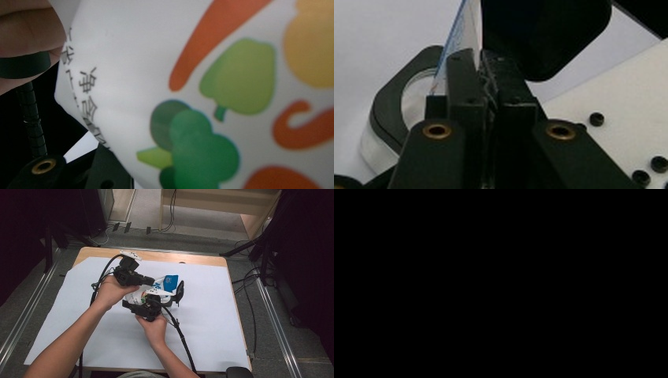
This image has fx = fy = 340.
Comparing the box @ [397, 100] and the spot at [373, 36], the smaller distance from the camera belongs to the box @ [397, 100].
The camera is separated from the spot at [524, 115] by 3.3 inches.
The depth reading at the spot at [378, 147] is 8.1 inches.
